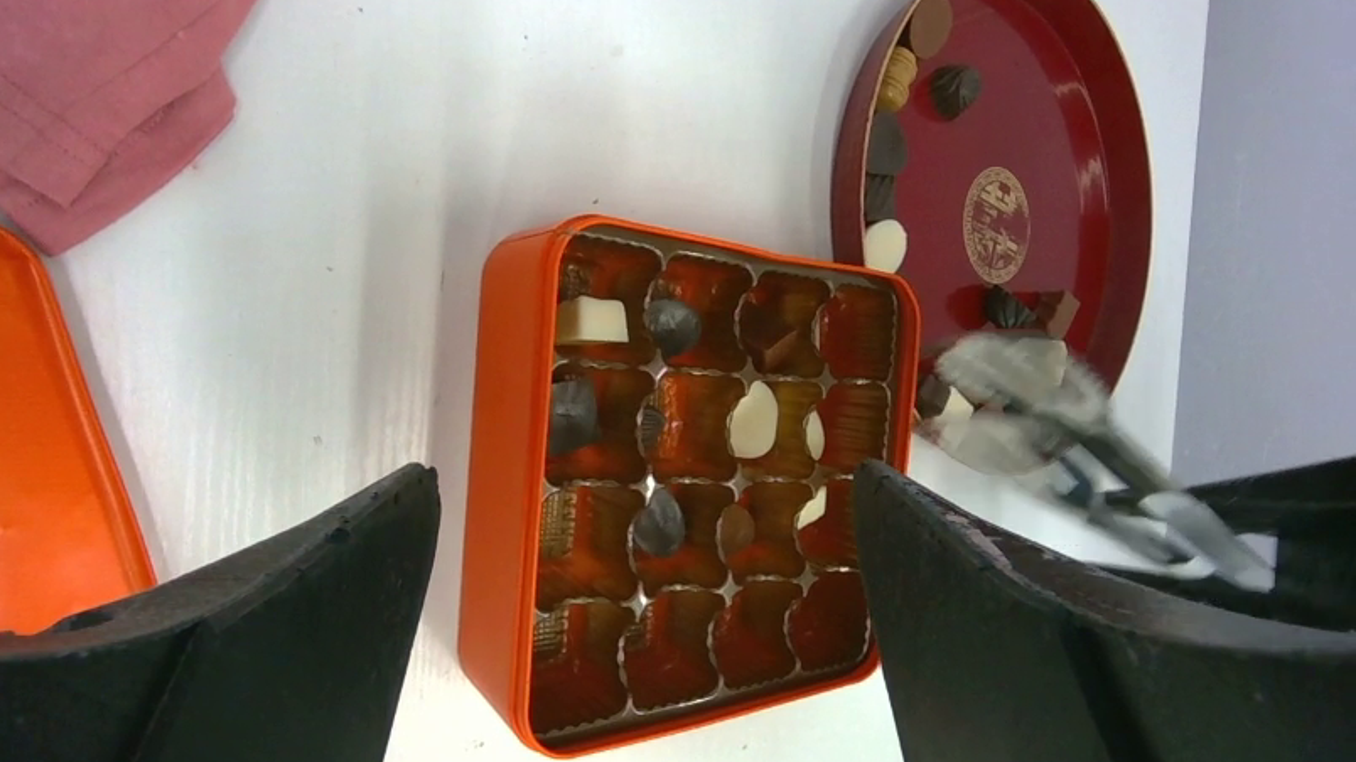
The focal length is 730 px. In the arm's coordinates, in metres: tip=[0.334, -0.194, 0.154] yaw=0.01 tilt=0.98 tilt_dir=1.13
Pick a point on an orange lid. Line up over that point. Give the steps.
Orange lid: pixel (37, 555)
Where the gripper would land: (437, 425)
Gap right in the picture ≈ -0.116 m
Gap up in the picture ≈ -0.031 m
Picture right, in the arm's axes = (cos(yaw), sin(yaw)) = (cos(0.01), sin(0.01)) = (1.000, 0.010)
Picture up, in the arm's axes = (-sin(yaw), cos(yaw)) = (-0.010, 1.000)
Move = gap right · picture right + gap up · picture up = -0.116 · (1.000, 0.010) + (-0.031) · (-0.010, 1.000) = (-0.116, -0.032) m
Target = tip + move = (0.334, -0.194) + (-0.116, -0.032) = (0.218, -0.226) m
Distance to move = √((-0.116)² + (-0.032)²) = 0.120 m
Lined up before moving (within 0.02 m)? 0.120 ≥ 0.02, so no
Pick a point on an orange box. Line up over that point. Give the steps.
Orange box: pixel (628, 644)
Where the gripper would land: (437, 425)
Gap right in the picture ≈ 0.065 m
Gap up in the picture ≈ -0.088 m
Picture right, in the arm's axes = (cos(yaw), sin(yaw)) = (cos(0.01), sin(0.01)) = (1.000, 0.010)
Picture up, in the arm's axes = (-sin(yaw), cos(yaw)) = (-0.010, 1.000)
Move = gap right · picture right + gap up · picture up = 0.065 · (1.000, 0.010) + (-0.088) · (-0.010, 1.000) = (0.066, -0.087) m
Target = tip + move = (0.334, -0.194) + (0.066, -0.087) = (0.400, -0.281) m
Distance to move = √(0.066² + (-0.087)²) = 0.109 m
Lined up before moving (within 0.02 m)? 0.109 ≥ 0.02, so no
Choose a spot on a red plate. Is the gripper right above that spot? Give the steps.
Red plate: pixel (1031, 167)
Where the gripper would land: (437, 425)
Gap right in the picture ≈ 0.380 m
Gap up in the picture ≈ 0.144 m
Picture right, in the arm's axes = (cos(yaw), sin(yaw)) = (cos(0.01), sin(0.01)) = (1.000, 0.010)
Picture up, in the arm's axes = (-sin(yaw), cos(yaw)) = (-0.010, 1.000)
Move = gap right · picture right + gap up · picture up = 0.380 · (1.000, 0.010) + 0.144 · (-0.010, 1.000) = (0.379, 0.148) m
Target = tip + move = (0.334, -0.194) + (0.379, 0.148) = (0.713, -0.046) m
Distance to move = √(0.379² + 0.148²) = 0.407 m
Lined up (within 0.02 m)? 0.407 ≥ 0.02, so no
